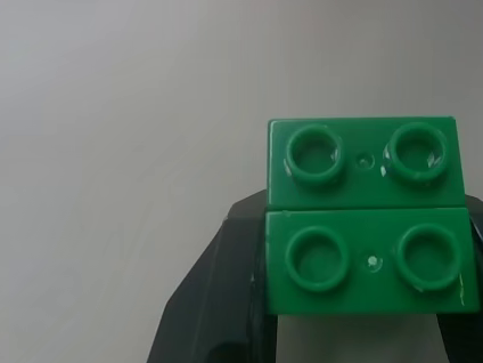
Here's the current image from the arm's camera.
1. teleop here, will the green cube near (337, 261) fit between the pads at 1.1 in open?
yes
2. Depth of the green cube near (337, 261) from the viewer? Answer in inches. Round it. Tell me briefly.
That's 3 in.
